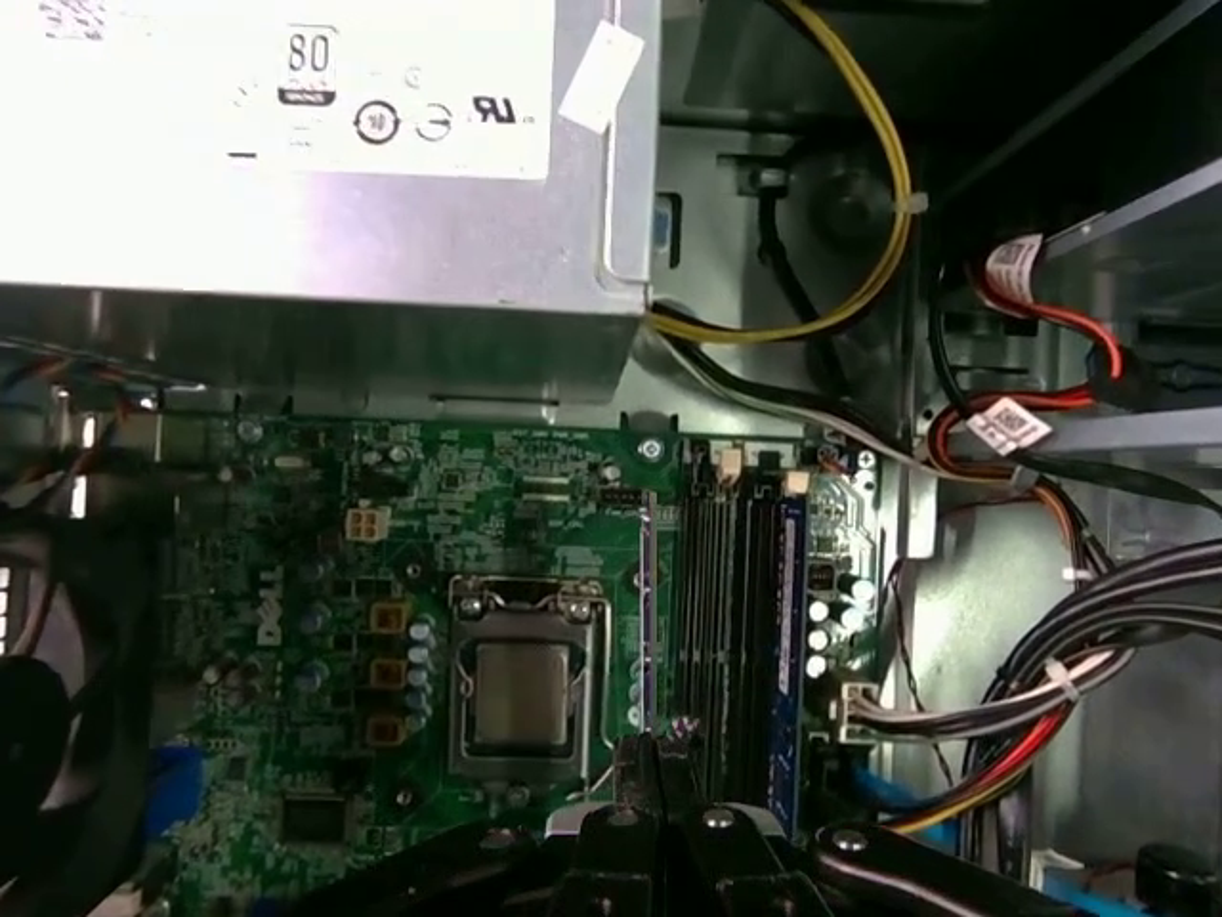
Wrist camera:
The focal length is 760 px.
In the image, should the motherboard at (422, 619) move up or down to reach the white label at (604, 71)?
up
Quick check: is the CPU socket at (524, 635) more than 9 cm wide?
No.
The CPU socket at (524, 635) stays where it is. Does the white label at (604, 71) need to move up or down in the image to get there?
down
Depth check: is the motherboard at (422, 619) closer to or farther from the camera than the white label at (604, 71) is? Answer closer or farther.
farther
